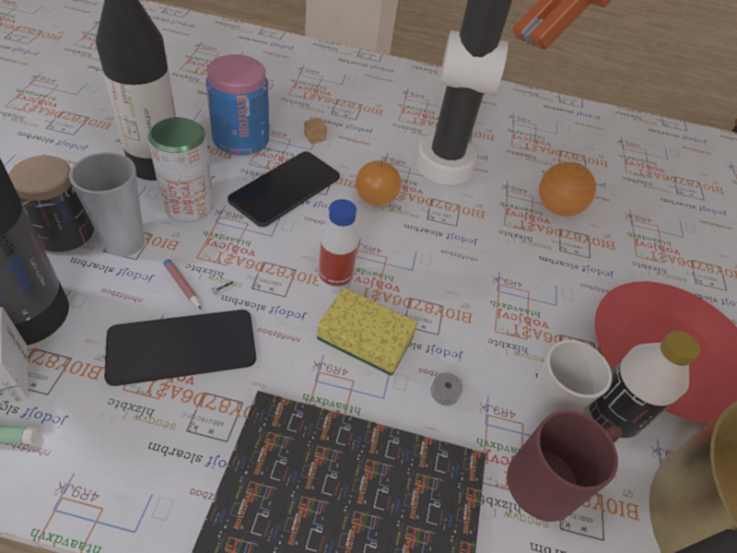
The mug located at <568, 457> lies at roughly 59.0 cm from the camera.
Of the pair the bottle located at <645, 384> and the can located at <181, 168>, the one farther out is the can.
The distance between the lens and the spot at pixel <567, 197> is 80.0 cm.
The estimated distance from the bottle located at <645, 384> to the mug located at <568, 457> is 11.1 cm.
The camera sees the spot at pixel <302, 437> at a depth of 57.6 cm.
Taking depth into account, the can located at <181, 168> and the gear located at <446, 389> are 40.1 cm apart.
